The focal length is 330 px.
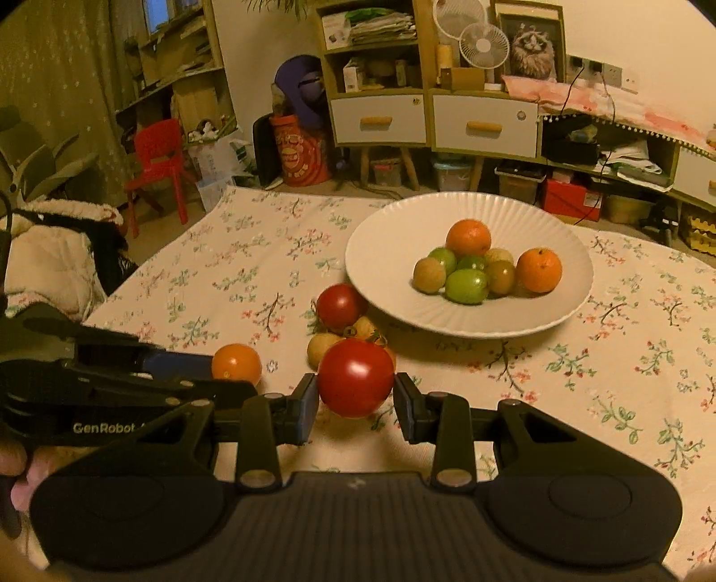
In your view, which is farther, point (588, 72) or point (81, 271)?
point (588, 72)

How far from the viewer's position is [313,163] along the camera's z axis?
138.4cm

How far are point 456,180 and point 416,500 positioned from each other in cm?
126.8

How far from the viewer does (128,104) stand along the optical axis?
63.95 inches

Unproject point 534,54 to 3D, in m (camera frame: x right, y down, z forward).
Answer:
(0.677, -0.943, 0.850)

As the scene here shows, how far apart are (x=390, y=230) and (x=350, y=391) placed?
210 mm

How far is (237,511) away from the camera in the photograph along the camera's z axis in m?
0.045

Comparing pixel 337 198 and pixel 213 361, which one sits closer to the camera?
pixel 213 361

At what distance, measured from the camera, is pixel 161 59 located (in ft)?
4.976

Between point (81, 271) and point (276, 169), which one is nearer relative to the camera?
point (81, 271)

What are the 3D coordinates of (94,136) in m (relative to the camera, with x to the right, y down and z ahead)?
(-1.696, -1.089, 1.452)

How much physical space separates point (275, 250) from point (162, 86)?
1.727m

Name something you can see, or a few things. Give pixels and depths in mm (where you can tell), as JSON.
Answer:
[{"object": "cushioned seat", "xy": [54, 251]}, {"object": "red tomato", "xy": [356, 378], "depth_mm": 136}, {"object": "red chair", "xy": [157, 166], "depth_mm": 1381}]

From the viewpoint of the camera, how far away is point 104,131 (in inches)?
58.43

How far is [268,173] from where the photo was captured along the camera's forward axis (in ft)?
4.757

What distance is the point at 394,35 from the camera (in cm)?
83.5

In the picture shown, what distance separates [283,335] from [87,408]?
0.184 metres

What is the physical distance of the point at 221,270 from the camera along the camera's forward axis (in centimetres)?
35.5
